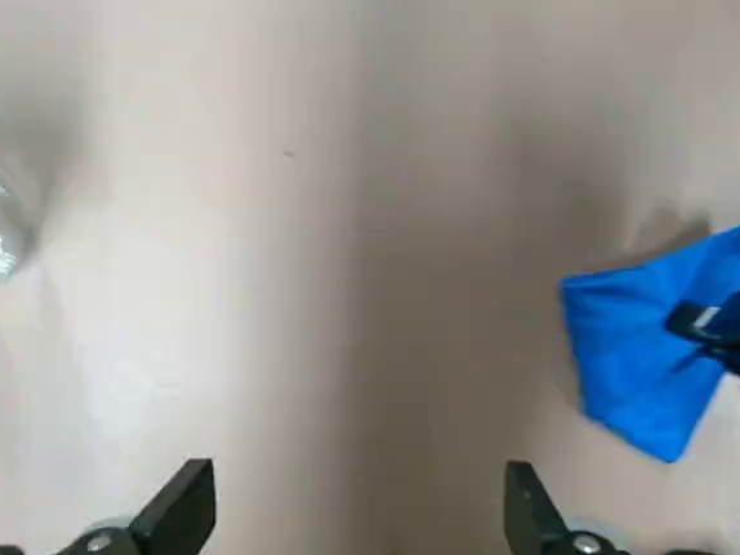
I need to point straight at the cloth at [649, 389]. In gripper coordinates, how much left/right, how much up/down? right 191 mm / down 34 mm
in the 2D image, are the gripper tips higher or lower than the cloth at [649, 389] lower
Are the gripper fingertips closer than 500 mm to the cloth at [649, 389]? yep
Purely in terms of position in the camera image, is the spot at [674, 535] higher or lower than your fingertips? lower
